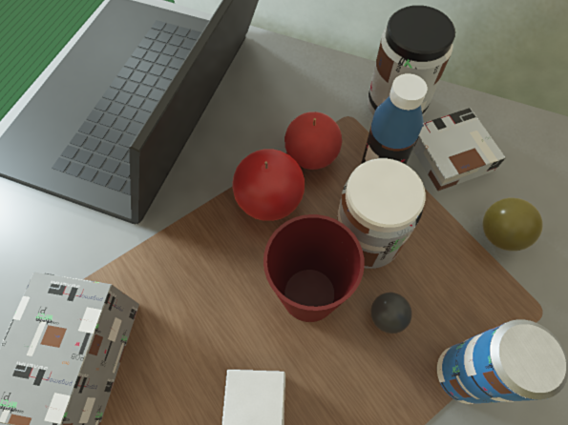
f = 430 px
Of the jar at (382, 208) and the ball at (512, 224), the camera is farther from the ball.
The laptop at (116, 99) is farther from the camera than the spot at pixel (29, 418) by 22 cm.
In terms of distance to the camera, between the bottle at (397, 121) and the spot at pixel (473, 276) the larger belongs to the spot at pixel (473, 276).
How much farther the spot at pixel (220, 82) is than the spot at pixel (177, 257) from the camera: 10 cm.
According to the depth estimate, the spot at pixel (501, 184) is 50 cm from the camera.
